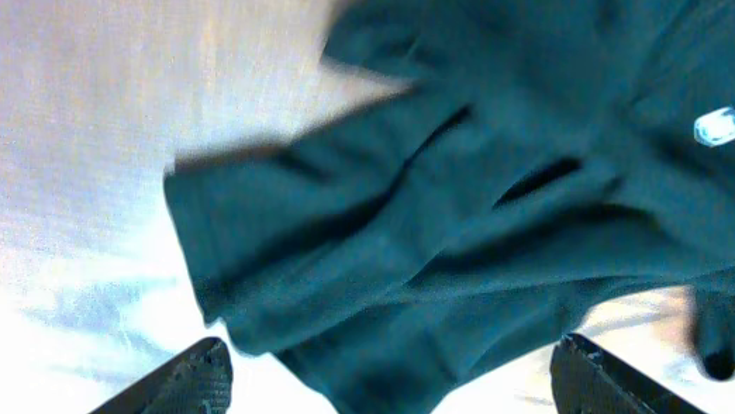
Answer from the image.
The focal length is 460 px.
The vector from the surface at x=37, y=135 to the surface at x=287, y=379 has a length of 204 millimetres.
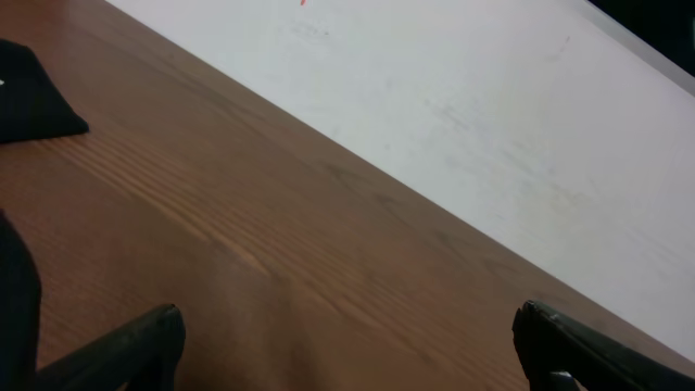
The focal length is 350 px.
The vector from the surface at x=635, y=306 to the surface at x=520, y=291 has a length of 321 millimetres.
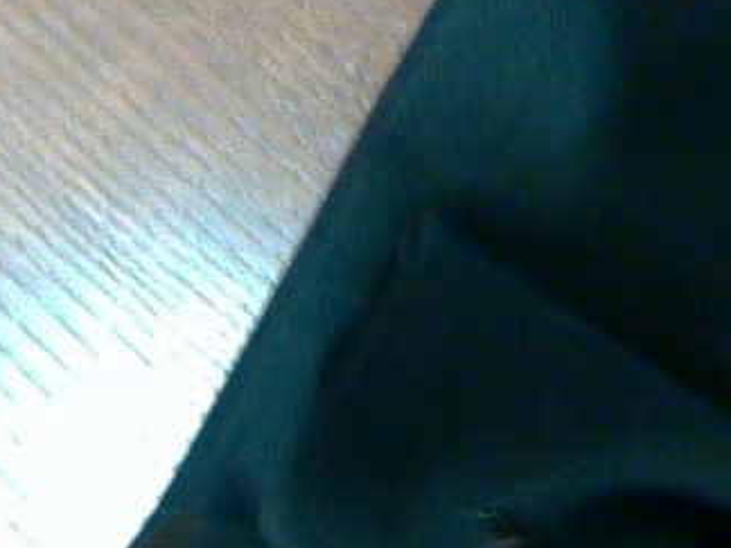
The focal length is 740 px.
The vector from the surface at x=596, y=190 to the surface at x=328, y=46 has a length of 58 millimetres.
